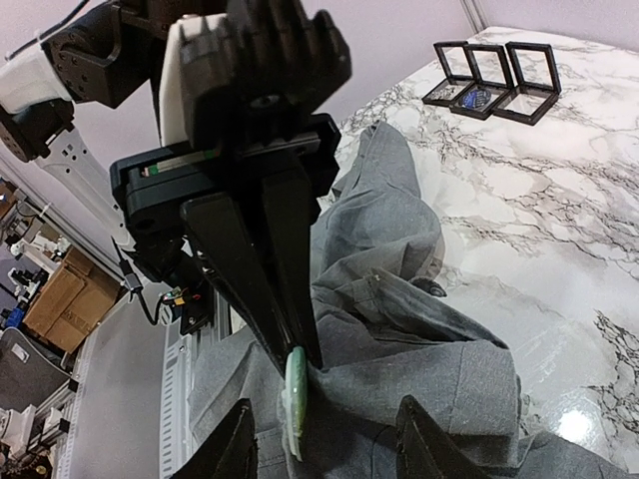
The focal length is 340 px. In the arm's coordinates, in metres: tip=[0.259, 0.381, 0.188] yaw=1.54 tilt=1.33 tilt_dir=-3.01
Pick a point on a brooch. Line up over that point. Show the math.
Brooch: pixel (295, 399)
Going straight down, the gripper lands at: (453, 466)
Error right in the image ≈ -0.014 m
Error up in the image ≈ 0.010 m
Image right, in the arm's axes = (cos(yaw), sin(yaw)) = (cos(1.54), sin(1.54)) = (0.031, 1.000)
Image up, in the arm's axes = (-sin(yaw), cos(yaw)) = (-1.000, 0.031)
Move = error right × image right + error up × image up = -0.014 × (0.031, 1.000) + 0.010 × (-1.000, 0.031) = (-0.010, -0.014) m
Target = tip + move = (0.259, 0.381) + (-0.010, -0.014) = (0.249, 0.367) m
Distance to move = √((-0.010)² + (-0.014)²) = 0.017 m
Already lined up (within 0.02 m)? 0.017 < 0.02, so yes
